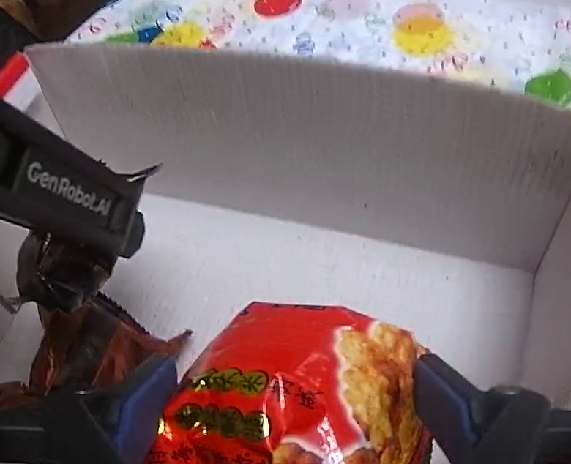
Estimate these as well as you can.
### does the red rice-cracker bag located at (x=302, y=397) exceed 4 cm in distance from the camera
yes

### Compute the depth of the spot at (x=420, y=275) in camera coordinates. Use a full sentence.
From the viewpoint of this photo, the spot at (x=420, y=275) is 27.1 cm away.

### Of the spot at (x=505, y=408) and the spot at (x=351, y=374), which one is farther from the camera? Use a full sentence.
Between the spot at (x=351, y=374) and the spot at (x=505, y=408), the more distant from the lens is the spot at (x=351, y=374).

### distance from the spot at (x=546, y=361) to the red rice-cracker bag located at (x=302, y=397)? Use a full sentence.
distance from the spot at (x=546, y=361) to the red rice-cracker bag located at (x=302, y=397) is roughly 12.5 cm

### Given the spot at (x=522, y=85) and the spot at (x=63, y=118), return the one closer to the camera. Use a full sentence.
In the comparison between the spot at (x=522, y=85) and the spot at (x=63, y=118), the closer to the camera is the spot at (x=63, y=118).

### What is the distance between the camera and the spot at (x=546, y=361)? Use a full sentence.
Relative to the camera, the spot at (x=546, y=361) sits at a depth of 18.9 cm.

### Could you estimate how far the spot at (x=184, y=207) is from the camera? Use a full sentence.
From the viewpoint of this photo, the spot at (x=184, y=207) is 31.5 cm away.

